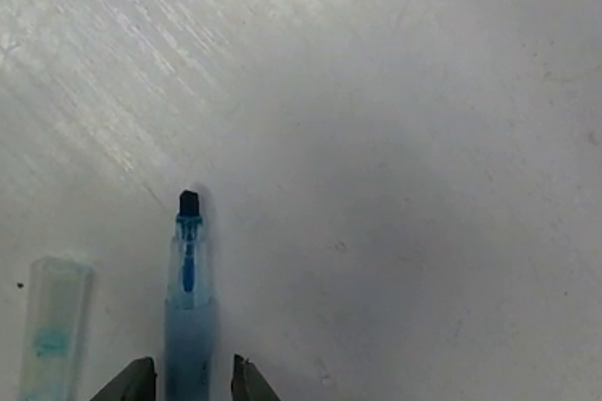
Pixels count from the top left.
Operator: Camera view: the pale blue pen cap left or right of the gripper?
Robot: Left
